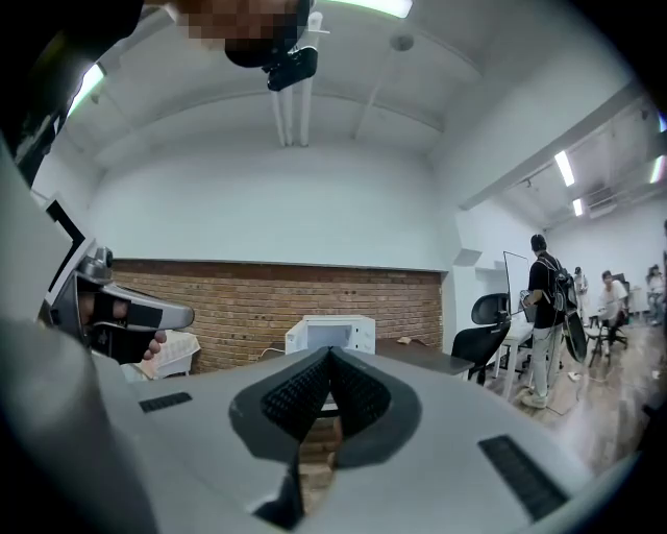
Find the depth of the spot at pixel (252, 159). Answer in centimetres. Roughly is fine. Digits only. 130
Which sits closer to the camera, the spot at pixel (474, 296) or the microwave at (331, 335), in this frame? microwave at (331, 335)
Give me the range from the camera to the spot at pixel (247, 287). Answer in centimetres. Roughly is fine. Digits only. 123
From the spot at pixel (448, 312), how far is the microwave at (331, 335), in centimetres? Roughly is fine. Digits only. 131
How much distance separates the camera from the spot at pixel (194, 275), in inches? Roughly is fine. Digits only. 45
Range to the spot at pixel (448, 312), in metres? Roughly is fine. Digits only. 1.41
